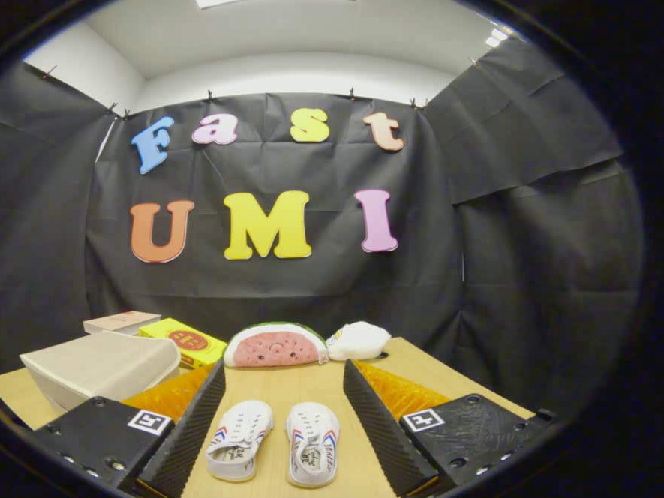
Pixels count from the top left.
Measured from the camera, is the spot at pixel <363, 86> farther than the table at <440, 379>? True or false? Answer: True
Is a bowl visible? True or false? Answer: False
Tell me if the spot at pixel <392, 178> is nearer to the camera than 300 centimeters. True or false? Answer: True
